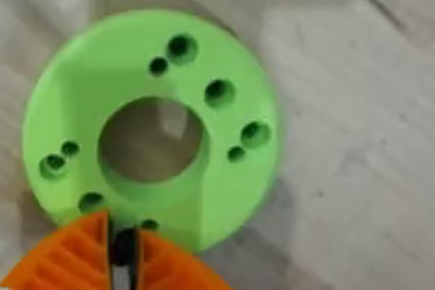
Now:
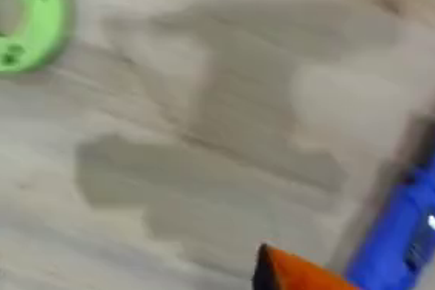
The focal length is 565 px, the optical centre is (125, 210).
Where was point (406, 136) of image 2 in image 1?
out of view
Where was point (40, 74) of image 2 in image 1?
hidden
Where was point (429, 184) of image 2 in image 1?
out of view
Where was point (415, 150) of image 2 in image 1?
out of view
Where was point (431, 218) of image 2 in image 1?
out of view
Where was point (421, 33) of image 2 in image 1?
out of view
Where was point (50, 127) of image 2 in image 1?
out of view
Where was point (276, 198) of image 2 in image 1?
out of view
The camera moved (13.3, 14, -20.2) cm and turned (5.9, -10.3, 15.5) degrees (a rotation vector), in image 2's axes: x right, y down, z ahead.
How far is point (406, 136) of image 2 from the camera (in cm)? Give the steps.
Match in image 1: out of view, so can't triangulate
Estimated depth ≈ 42.9 cm
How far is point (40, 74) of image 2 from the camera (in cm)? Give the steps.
Match in image 1: hidden, so can't triangulate
Estimated depth ≈ 42.5 cm
